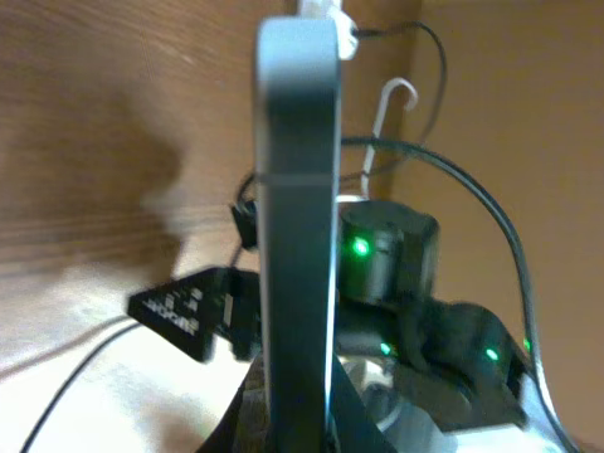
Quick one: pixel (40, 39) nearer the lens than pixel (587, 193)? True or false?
true
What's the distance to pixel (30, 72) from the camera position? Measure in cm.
25.2
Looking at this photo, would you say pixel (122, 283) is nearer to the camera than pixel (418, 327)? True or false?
false
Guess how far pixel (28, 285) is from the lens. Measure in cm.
27.9
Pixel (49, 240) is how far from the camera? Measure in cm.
28.5
